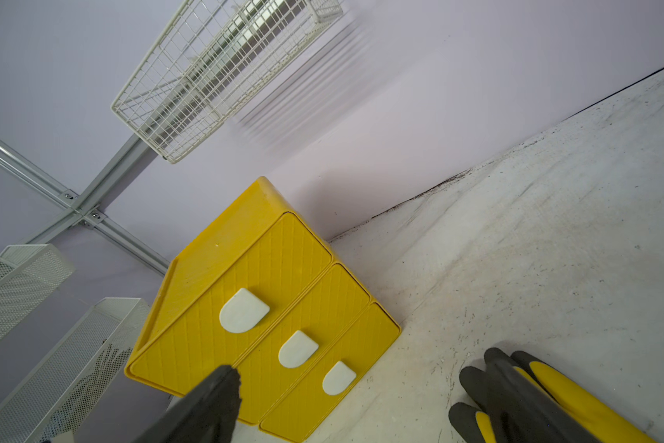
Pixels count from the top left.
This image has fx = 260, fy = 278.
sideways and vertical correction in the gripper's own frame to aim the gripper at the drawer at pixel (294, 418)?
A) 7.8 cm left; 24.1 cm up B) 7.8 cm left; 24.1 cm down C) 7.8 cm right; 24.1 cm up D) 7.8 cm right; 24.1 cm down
B)
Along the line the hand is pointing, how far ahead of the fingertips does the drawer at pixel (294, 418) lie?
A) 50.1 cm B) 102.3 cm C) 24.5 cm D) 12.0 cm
D)
